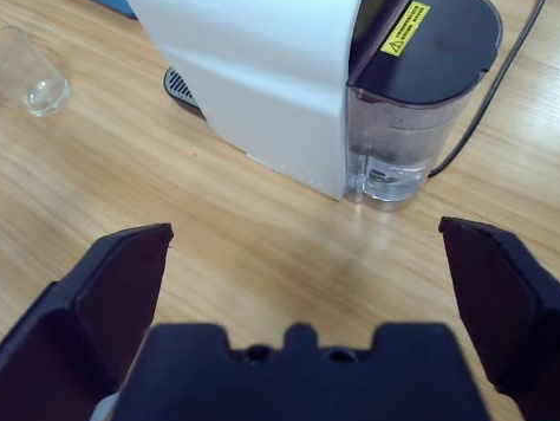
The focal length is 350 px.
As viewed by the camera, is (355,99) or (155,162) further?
(155,162)

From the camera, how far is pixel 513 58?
1.324 feet

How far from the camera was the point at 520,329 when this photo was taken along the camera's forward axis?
0.07m

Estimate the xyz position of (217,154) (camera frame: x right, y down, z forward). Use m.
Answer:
(-0.072, -0.065, 0.426)

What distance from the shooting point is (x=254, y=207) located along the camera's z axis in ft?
1.28

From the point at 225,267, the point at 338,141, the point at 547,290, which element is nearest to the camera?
the point at 547,290

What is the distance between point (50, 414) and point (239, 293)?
0.29 metres

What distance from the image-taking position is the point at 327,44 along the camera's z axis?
8.22 inches

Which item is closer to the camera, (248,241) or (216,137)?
(248,241)

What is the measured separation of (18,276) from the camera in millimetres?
408

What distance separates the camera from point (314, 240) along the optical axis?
1.189 ft

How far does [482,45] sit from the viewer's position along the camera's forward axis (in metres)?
0.22

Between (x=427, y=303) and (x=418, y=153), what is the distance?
0.482 feet

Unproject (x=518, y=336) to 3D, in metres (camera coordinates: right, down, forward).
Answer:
(0.052, 0.027, 0.072)

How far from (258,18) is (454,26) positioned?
123 mm

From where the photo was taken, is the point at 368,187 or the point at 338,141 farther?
the point at 368,187

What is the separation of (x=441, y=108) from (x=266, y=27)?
11.7 centimetres

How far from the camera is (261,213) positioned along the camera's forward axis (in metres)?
0.39

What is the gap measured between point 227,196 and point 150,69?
0.742 ft

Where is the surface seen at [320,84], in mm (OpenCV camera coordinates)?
(27, -81, 235)

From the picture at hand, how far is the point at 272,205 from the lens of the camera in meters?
0.39

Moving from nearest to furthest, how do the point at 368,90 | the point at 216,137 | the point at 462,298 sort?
the point at 462,298 → the point at 368,90 → the point at 216,137

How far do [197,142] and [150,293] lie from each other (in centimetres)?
35.2
